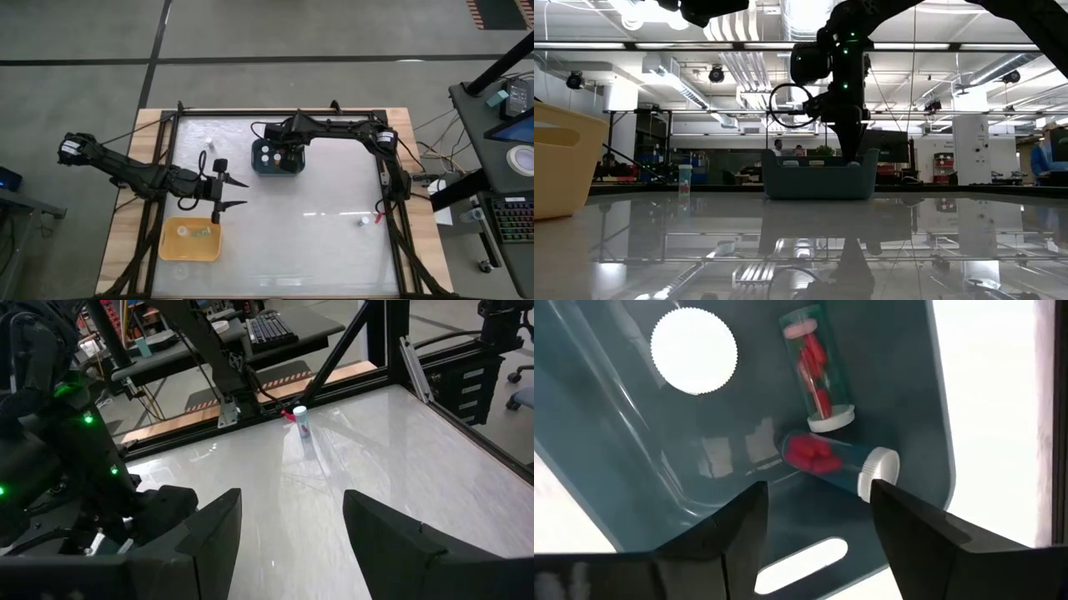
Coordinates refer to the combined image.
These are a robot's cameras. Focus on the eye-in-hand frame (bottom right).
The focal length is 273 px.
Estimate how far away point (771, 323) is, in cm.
14.7
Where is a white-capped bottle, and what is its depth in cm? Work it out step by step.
Position in the image: (694, 351)
Opposite edges: (666, 380), (720, 319)
Size in the image = sqrt((720 - 666)**2 + (380 - 319)**2) = 81 px
True size ~ 2.7 cm
Distance from the camera = focal length * true size / size in the image = 273 * 2.7 / 81 = 9.1 cm
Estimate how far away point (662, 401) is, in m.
0.147
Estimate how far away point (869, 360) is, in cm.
12.3
